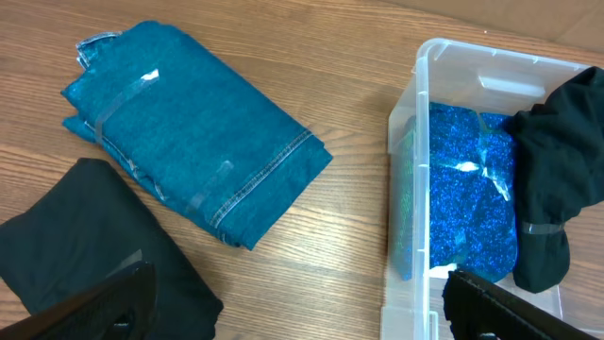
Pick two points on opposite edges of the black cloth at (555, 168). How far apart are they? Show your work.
Physical span ≈ 23.7 cm
Edge pixels: (555, 90), (555, 283)
Span in the image = 283 - 90 = 193 px
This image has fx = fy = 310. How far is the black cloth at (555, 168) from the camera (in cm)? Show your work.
Depth = focal length * physical span / span in the image = 310 * 23.7 / 193 = 38.1 cm
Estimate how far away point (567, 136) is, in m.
0.345
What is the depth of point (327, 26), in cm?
49.4
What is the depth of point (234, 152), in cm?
36.1
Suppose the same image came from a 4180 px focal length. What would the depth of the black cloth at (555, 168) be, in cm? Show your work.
Depth = focal length * physical span / span in the image = 4180 * 23.7 / 193 = 513.3 cm
